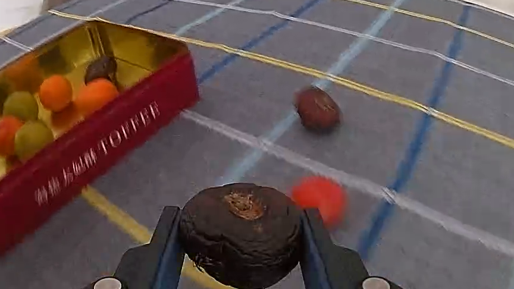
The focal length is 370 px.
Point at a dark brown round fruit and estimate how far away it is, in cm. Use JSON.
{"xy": [240, 244], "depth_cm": 9.6}
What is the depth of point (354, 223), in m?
0.212
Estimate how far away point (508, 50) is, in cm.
36.4
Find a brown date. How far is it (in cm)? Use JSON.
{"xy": [319, 107], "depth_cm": 27.1}
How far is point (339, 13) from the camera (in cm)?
46.2
